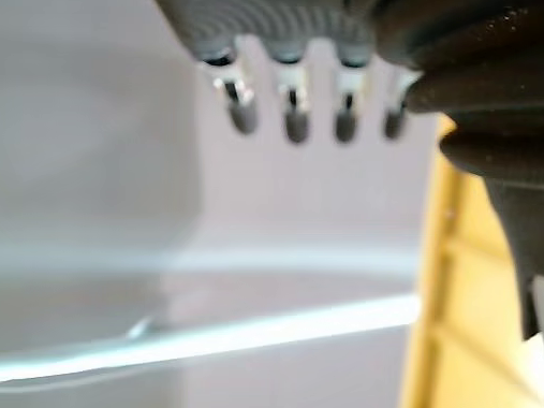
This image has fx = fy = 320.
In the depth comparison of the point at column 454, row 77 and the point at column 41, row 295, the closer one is the point at column 454, row 77.
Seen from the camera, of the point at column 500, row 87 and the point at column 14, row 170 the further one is the point at column 14, row 170.
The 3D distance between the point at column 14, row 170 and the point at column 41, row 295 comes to 227 millimeters.
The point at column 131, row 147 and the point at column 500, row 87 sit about 632 millimeters from each other.
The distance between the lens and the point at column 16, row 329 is 631 millimeters.
